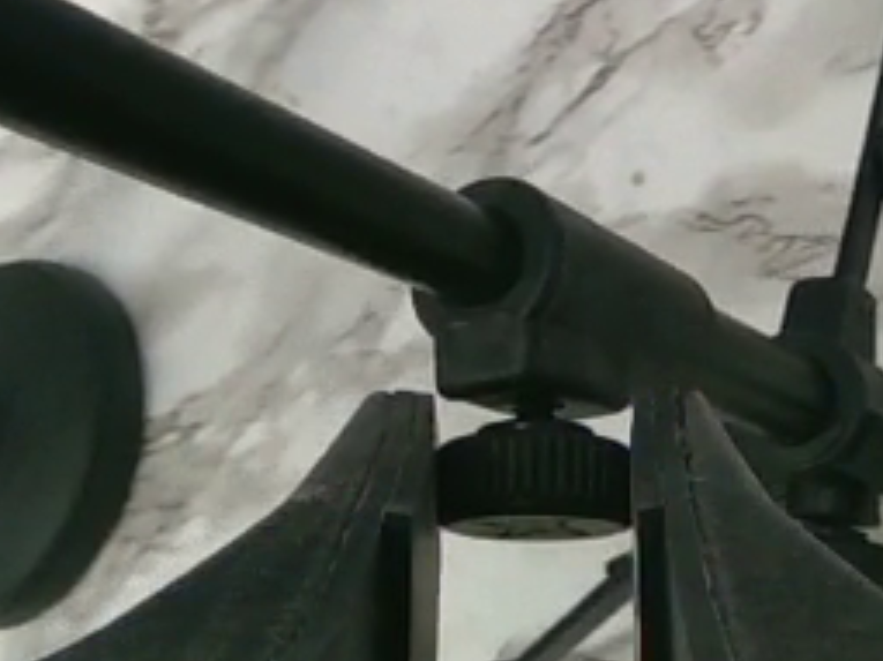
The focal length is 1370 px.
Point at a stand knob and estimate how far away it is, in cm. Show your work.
Pixel: (517, 482)
Edges: (533, 420), (533, 538)
Size in the image = 538 - 420 = 118 px
True size ~ 1.2 cm
Depth = focal length * true size / size in the image = 1370 * 1.2 / 118 = 13.9 cm
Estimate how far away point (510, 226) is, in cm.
14.4
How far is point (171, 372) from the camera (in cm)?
38.6
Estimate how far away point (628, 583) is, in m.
0.30
